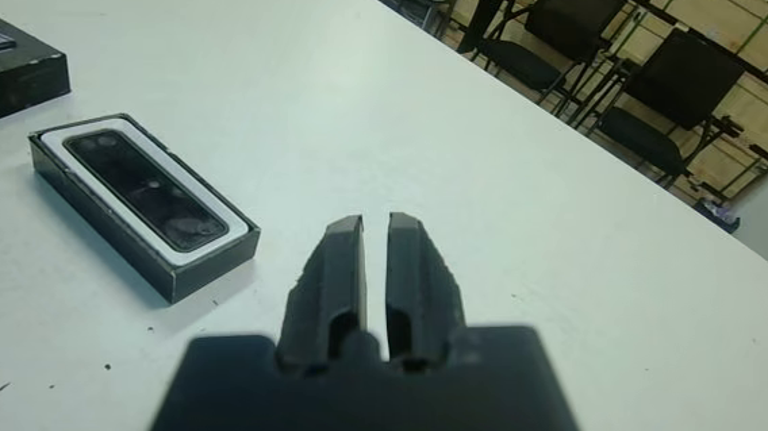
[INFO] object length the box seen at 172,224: 10.8cm
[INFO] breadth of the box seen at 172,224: 5.3cm
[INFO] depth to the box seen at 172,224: 18.2cm
